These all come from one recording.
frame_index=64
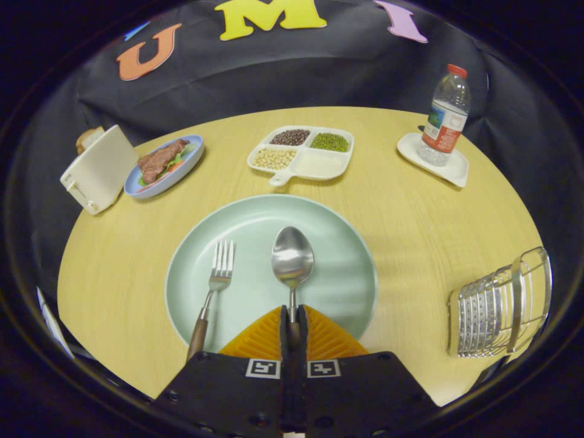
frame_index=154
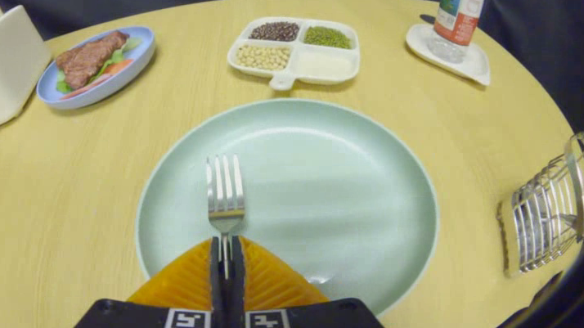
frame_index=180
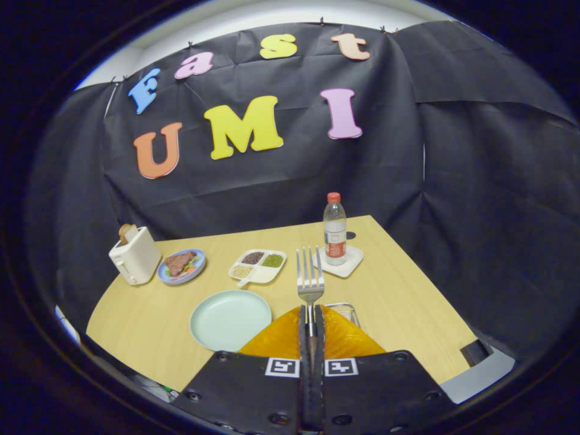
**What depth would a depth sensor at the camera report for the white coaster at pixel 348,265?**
51.4cm

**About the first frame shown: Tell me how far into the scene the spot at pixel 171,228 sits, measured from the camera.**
24.9cm

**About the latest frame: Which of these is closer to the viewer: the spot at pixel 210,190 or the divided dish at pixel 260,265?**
The divided dish at pixel 260,265

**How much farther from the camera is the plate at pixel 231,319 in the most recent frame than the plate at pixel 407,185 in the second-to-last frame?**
18.7cm

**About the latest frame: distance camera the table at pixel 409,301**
33.6cm

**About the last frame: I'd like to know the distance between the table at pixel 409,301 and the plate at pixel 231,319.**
41.2cm

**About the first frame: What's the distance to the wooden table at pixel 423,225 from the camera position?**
20.2cm

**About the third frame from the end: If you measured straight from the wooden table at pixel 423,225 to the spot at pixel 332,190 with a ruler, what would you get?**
13.1cm

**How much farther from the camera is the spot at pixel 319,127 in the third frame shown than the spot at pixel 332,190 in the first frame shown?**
55.1cm

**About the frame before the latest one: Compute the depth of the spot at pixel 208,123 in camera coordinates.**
20.0cm

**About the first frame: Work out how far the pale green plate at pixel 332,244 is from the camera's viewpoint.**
19.5cm

